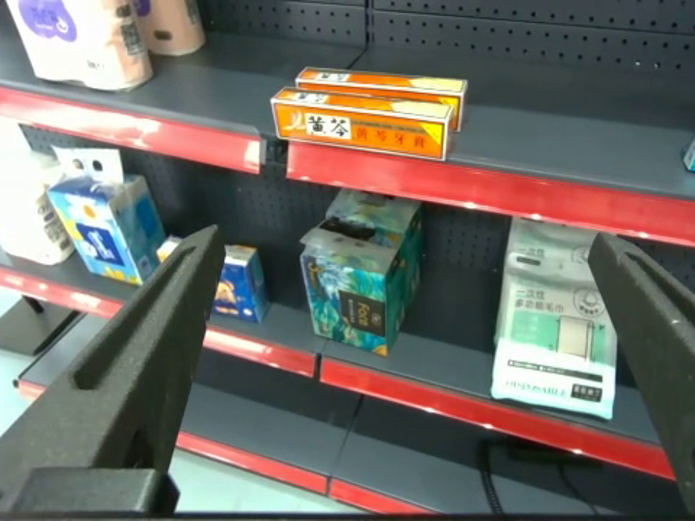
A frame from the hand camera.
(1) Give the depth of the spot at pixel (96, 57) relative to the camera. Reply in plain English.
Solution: 57.2 centimeters or so.
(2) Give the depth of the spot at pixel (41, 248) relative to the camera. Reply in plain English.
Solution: 92.2 centimeters or so.
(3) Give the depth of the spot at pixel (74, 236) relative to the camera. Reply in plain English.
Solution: 85.2 centimeters or so.
